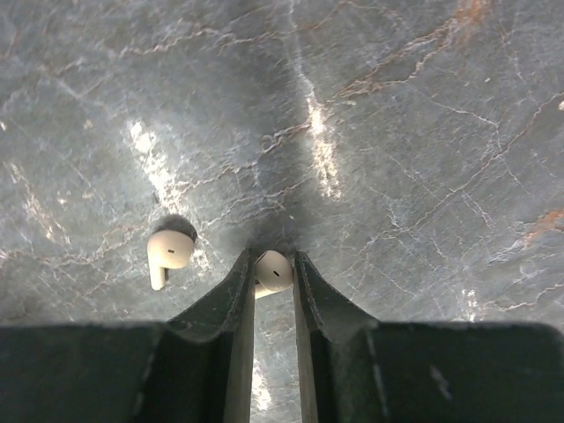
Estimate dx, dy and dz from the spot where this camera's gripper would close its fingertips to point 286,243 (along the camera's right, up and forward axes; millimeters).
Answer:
(5, 7, 2)

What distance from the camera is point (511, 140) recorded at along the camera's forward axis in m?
0.14

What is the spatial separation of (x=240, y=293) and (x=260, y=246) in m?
0.05

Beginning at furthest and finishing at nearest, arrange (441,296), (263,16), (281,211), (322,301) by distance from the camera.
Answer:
(441,296) → (281,211) → (263,16) → (322,301)

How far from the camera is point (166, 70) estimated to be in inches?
4.72

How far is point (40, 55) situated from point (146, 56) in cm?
3.5

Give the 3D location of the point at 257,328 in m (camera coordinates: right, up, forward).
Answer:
(-0.011, -0.057, 0.170)

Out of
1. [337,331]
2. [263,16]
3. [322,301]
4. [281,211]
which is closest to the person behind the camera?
[337,331]

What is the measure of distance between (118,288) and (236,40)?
117 mm

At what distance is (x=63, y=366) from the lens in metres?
0.03

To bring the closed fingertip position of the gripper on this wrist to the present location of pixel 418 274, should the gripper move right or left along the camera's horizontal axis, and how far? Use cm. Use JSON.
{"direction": "right", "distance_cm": 6.7}

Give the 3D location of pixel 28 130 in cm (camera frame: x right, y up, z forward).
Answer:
(-9.3, 3.0, 12.5)

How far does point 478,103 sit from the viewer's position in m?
0.13

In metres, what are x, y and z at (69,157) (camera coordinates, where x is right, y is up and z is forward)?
(-0.080, 0.021, 0.130)

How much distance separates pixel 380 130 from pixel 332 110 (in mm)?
21

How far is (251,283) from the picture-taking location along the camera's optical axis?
0.13m

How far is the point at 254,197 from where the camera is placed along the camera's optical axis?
0.464 ft

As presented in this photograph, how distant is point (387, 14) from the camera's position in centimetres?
11.6

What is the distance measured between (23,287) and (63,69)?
9.9 cm

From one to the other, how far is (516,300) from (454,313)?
0.03 meters

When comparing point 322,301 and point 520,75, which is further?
point 520,75

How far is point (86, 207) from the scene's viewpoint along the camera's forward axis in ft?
0.46

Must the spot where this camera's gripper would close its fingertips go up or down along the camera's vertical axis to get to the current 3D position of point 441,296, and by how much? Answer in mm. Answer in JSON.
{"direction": "down", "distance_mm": 21}

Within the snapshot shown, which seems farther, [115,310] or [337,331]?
[115,310]

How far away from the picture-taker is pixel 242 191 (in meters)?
0.14

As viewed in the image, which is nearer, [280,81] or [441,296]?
[280,81]

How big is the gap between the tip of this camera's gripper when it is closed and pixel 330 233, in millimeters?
26
